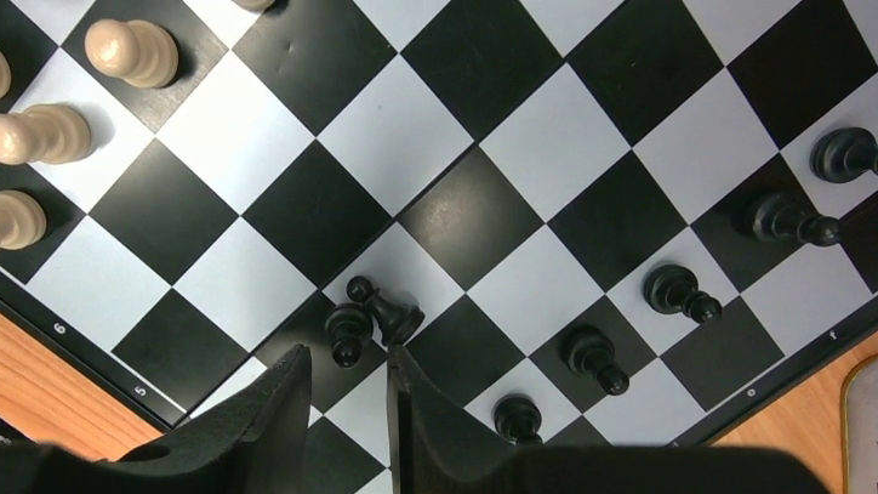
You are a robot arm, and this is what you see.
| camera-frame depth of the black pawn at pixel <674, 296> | 0.156 metres |
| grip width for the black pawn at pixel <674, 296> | 0.013 metres |
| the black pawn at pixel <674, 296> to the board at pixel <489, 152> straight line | 0.071 metres |
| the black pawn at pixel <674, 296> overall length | 0.021 metres |
